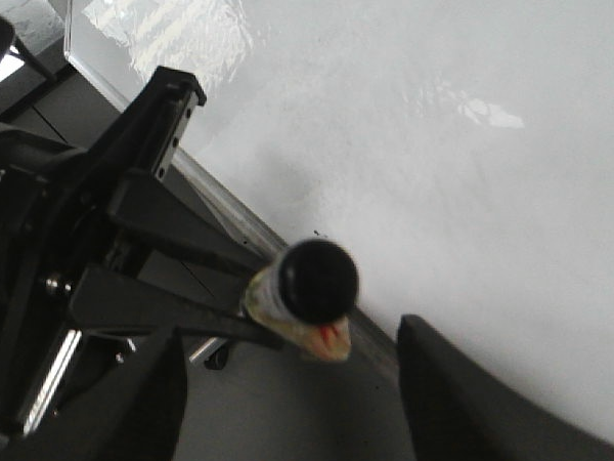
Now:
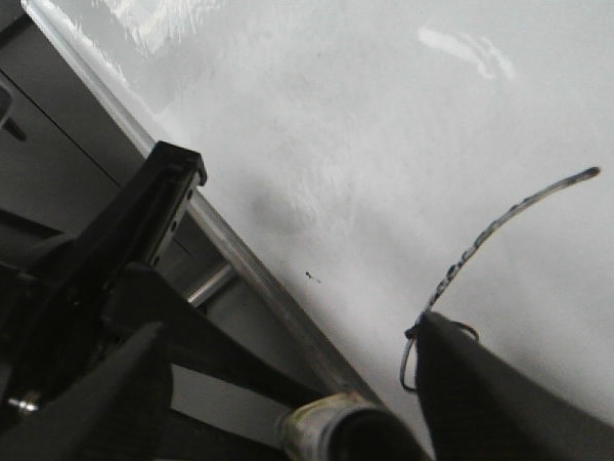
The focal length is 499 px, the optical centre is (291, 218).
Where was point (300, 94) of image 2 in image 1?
[304, 76]
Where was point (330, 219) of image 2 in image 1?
[332, 177]
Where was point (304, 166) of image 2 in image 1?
[309, 136]
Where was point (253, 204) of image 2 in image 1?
[267, 182]
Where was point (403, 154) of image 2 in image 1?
[389, 104]
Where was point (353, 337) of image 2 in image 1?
hidden
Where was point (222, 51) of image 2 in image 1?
[239, 56]
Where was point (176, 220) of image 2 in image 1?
moved
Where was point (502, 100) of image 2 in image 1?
[462, 42]
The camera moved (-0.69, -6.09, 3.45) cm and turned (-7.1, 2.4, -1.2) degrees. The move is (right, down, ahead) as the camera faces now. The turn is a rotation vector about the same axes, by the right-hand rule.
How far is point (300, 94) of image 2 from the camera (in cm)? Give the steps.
Match in image 1: (304, 76)
Lens distortion: small
With the camera's turn undone = (304, 76) rotated by (7.1, -2.4, 1.2) degrees = (287, 7)
Disparity in y = 7 - 94 = -87 px
Pixels from centre = 7 - 218 = -211 px
Depth = (focal length * move down - pixels from centre * move ahead) / disparity = (499 * (-6.09) - (-211) * 3.45) / (-87) = (-3038.91 - (-727.95)) / (-87) = -2310.96 / (-87) = 26.6 cm
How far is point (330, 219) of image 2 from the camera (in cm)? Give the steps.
Match in image 1: (332, 177)
Lens distortion: small
With the camera's turn undone = (332, 177) rotated by (7.1, -2.4, 1.2) degrees = (313, 115)
Disparity in y = 115 - 219 = -104 px
Pixels from centre = 115 - 218 = -103 px
Depth = (focal length * move down - pixels from centre * move ahead) / disparity = (499 * (-6.09) - (-103) * 3.45) / (-104) = (-3038.91 - (-355.35)) / (-104) = -2683.56 / (-104) = 25.8 cm
